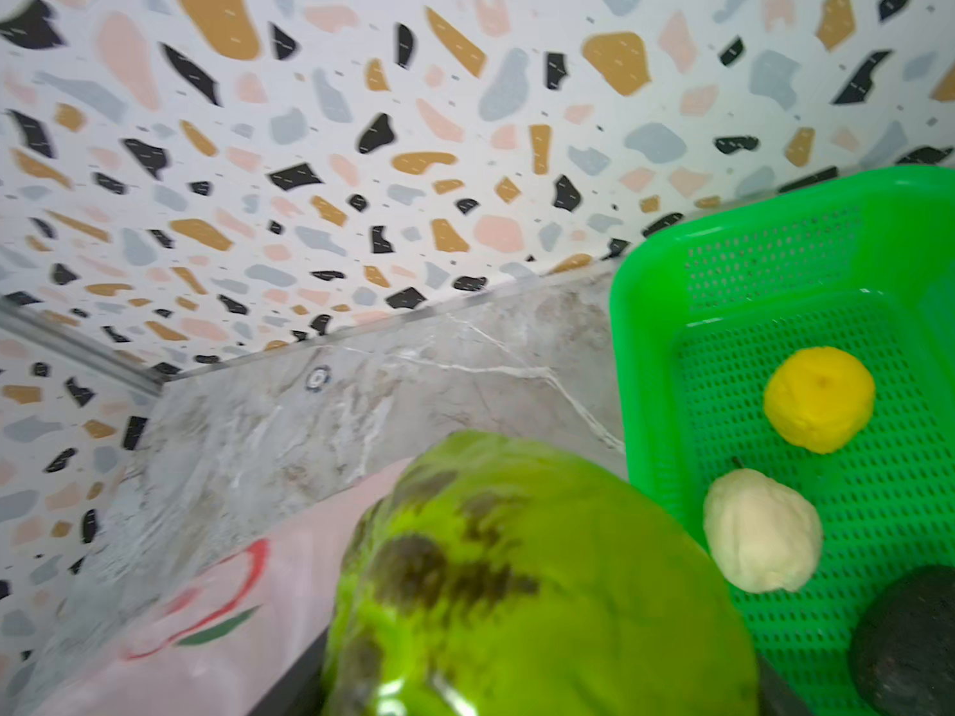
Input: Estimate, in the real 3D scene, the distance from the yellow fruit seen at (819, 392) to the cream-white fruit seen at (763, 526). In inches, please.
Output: 3.9 inches
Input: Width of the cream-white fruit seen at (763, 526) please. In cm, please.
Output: 7.2 centimetres
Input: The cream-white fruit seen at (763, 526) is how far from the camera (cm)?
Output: 27.0 centimetres
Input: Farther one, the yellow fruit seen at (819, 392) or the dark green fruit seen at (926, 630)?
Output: the yellow fruit
